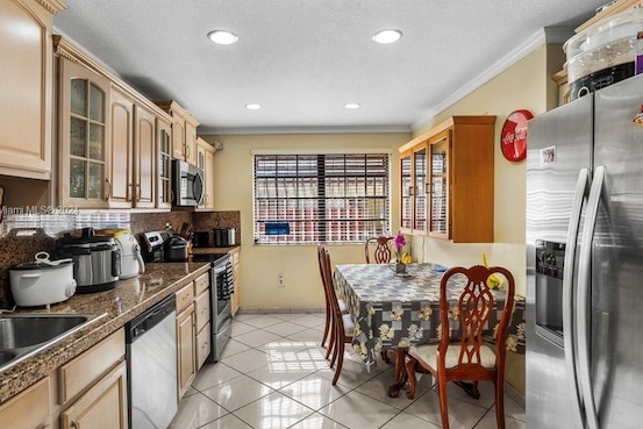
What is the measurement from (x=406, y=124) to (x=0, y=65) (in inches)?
166

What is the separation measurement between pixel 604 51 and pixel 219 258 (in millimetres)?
3010

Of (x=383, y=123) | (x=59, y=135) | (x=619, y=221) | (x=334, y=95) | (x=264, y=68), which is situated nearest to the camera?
(x=619, y=221)

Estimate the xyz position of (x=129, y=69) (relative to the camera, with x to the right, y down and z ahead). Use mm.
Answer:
(-1461, -1106, 2629)

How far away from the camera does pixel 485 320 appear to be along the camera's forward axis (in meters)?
2.13

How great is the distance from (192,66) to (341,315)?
2215mm

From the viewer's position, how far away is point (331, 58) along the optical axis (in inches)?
101

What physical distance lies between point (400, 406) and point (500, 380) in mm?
705

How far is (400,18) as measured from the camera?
2031 millimetres

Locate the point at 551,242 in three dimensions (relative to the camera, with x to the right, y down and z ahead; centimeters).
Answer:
(85, 10, 137)

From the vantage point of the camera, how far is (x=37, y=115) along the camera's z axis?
57.8 inches

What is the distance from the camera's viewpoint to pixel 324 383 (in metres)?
2.82

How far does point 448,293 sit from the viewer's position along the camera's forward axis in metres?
2.52

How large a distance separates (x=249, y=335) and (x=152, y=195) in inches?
76.4

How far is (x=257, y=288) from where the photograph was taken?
15.5 feet

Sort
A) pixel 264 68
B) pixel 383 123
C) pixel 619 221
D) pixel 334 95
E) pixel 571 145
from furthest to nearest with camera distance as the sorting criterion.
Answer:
pixel 383 123 → pixel 334 95 → pixel 264 68 → pixel 571 145 → pixel 619 221

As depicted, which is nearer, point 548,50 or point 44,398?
point 44,398

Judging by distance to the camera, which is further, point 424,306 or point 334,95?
point 334,95

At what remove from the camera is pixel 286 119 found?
4.26 m

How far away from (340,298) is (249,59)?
89.3 inches

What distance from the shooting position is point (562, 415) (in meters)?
1.31

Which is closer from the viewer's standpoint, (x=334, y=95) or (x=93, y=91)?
(x=93, y=91)

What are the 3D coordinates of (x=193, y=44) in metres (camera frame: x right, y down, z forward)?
(-0.83, -1.10, 2.26)
